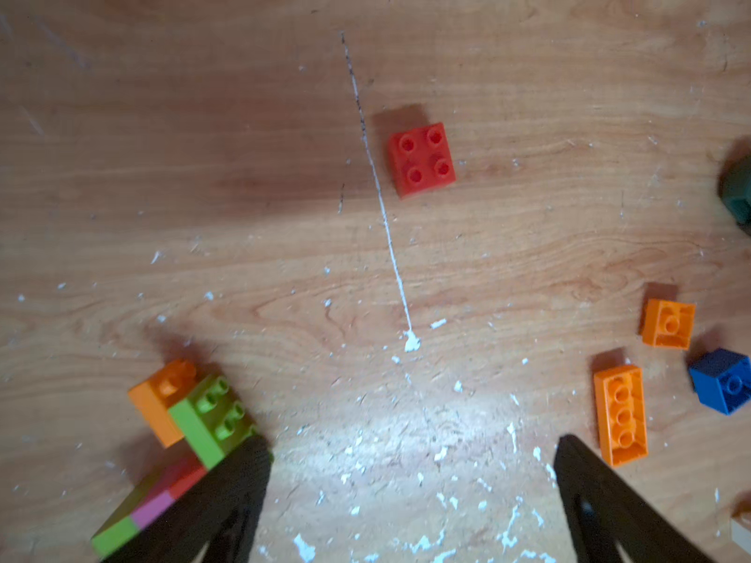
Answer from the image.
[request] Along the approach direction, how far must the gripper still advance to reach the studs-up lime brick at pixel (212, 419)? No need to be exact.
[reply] roughly 2 inches
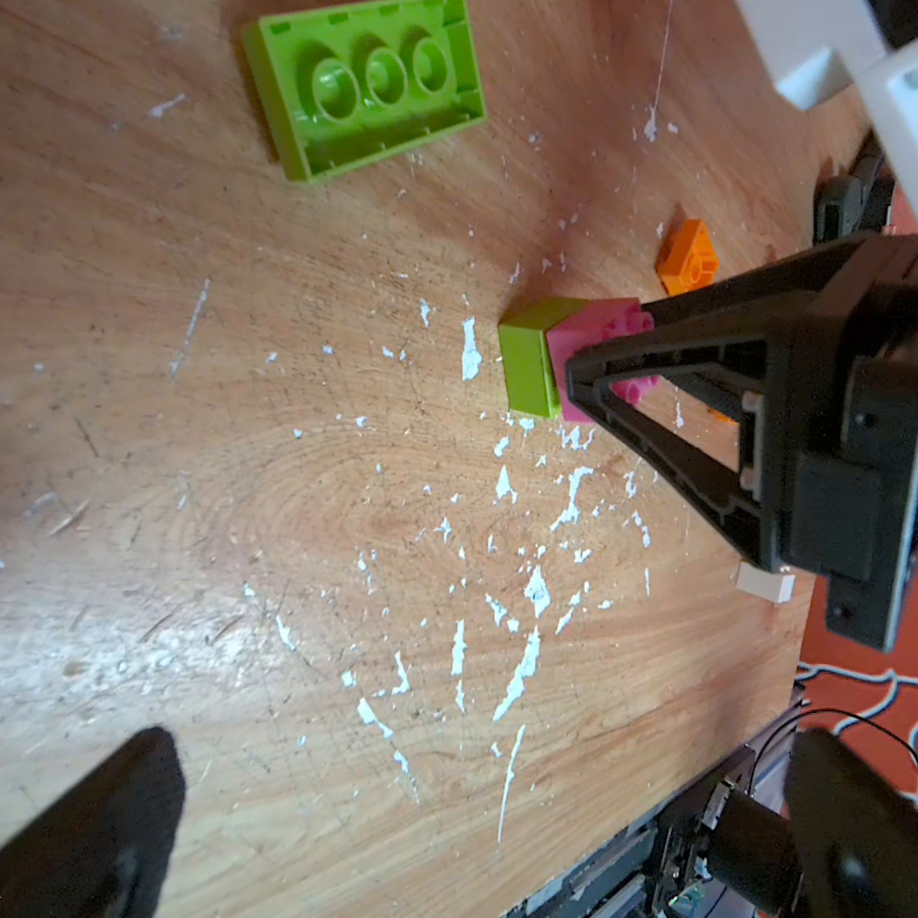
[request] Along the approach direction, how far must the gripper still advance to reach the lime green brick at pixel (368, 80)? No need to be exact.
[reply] roughly 4 inches
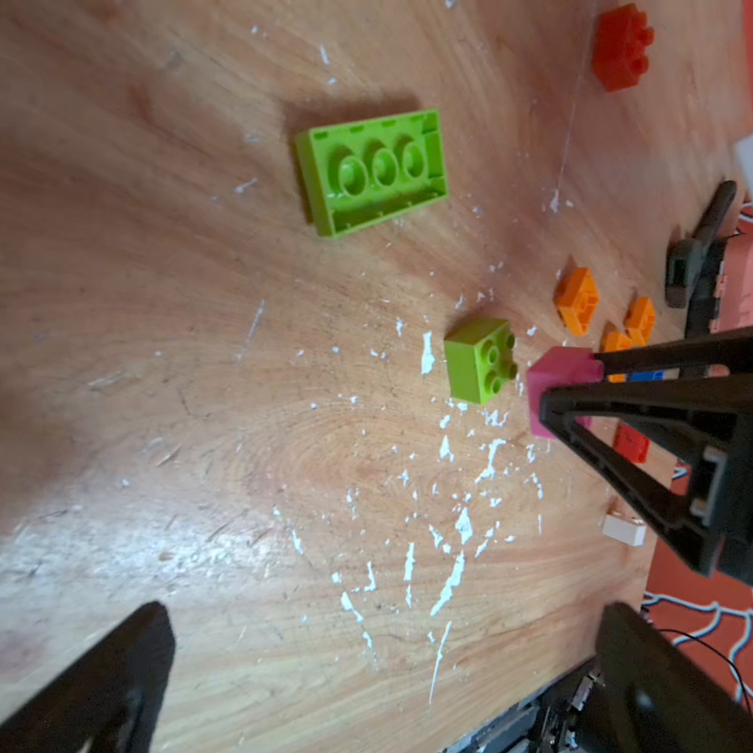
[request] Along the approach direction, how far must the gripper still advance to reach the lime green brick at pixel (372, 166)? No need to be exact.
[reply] roughly 4 inches
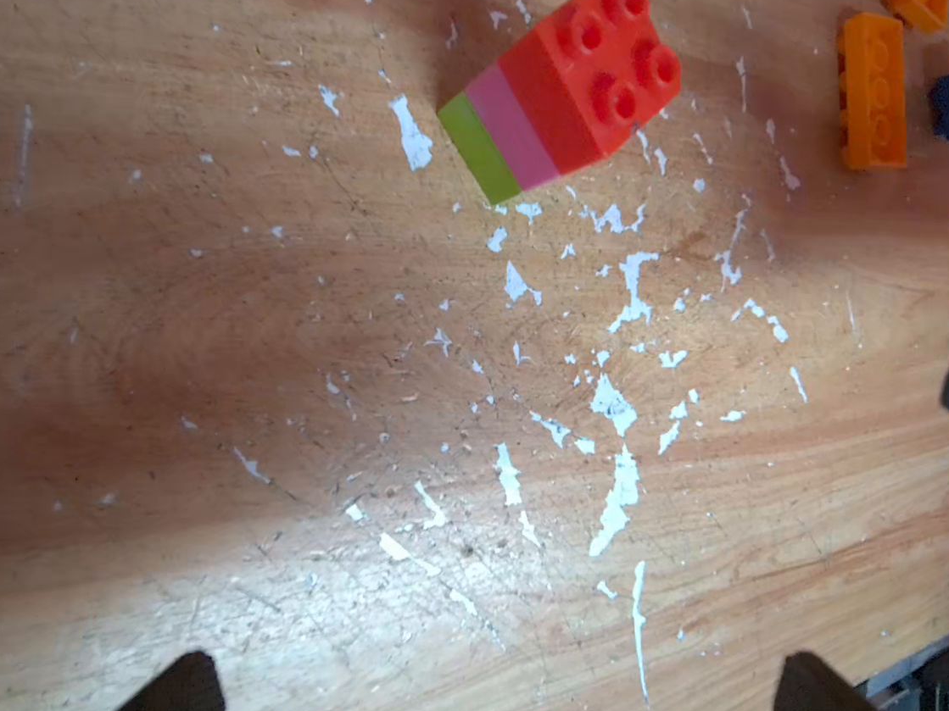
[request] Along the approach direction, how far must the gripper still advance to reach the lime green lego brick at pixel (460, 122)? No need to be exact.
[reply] roughly 5 inches
